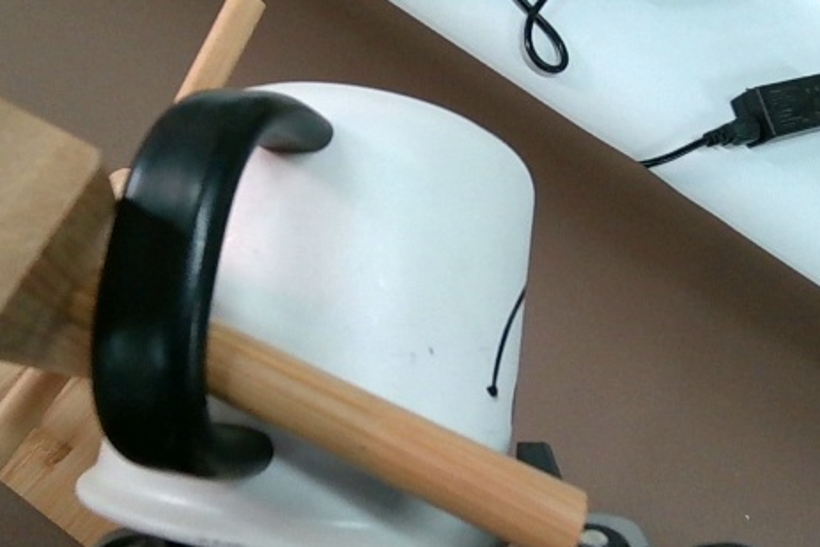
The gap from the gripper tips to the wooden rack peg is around 82 mm.
